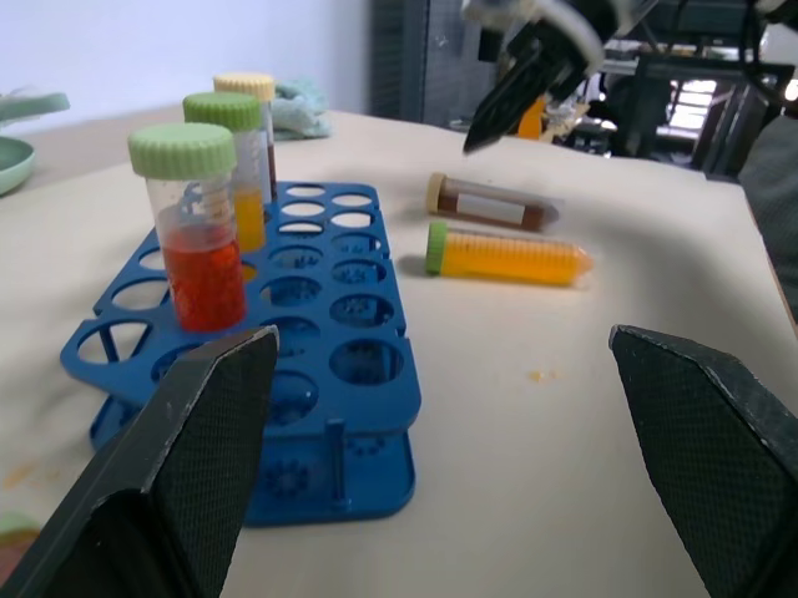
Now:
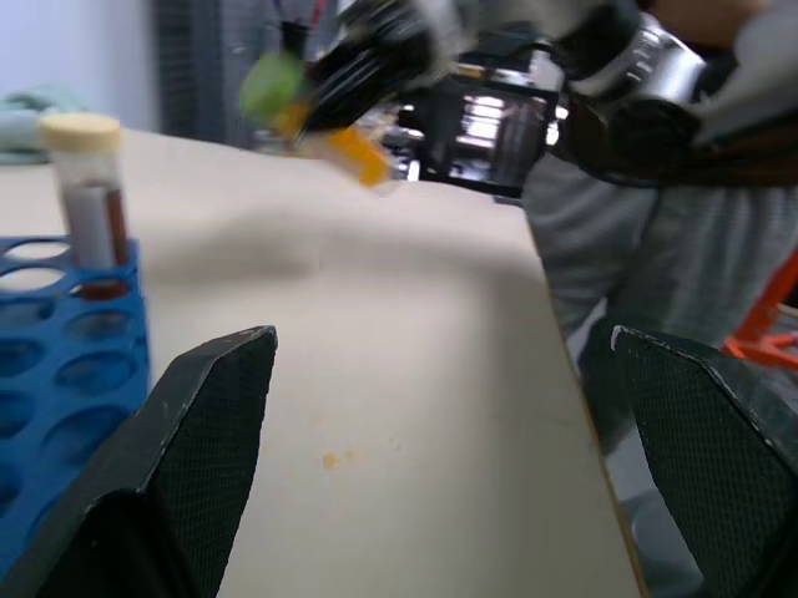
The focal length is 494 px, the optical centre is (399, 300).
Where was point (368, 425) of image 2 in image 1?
[569, 355]
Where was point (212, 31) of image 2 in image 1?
[422, 27]
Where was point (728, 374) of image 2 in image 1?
on the gripper
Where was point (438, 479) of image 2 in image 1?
hidden
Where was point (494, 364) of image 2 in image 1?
[699, 325]
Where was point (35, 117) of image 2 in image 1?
[289, 102]
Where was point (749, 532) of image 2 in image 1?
on the gripper
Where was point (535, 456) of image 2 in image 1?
hidden
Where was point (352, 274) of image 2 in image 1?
[552, 236]
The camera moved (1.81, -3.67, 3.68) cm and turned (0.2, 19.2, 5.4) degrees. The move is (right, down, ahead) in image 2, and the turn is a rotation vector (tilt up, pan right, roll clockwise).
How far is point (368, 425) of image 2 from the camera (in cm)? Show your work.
In image 1: (569, 355)
Lens distortion: small
Without the rotation = (569, 355) rotated by (-0.2, -19.2, -5.4) degrees = (402, 346)
Parallax in y = 346 − 425 = -79 px
Pixels from centre = 346 − 300 = 46 px
Depth = (focal length × move down − pixels from centre × move ahead) / parallax = (494 × (-3.67) − 46 × 3.68) / (-79) = (-1812.98 − 169.28) / (-79) = -1982.26 / (-79) = 25.1 cm
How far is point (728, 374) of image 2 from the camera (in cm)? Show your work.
In image 1: it moves with the camera, so can't triangulate
Depth by eye ≈ 7.2 cm
